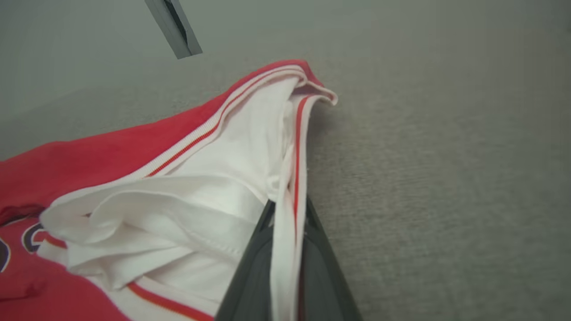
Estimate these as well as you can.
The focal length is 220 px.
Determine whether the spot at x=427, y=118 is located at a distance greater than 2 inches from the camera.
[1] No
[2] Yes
2
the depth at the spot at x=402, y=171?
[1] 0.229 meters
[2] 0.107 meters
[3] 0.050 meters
2
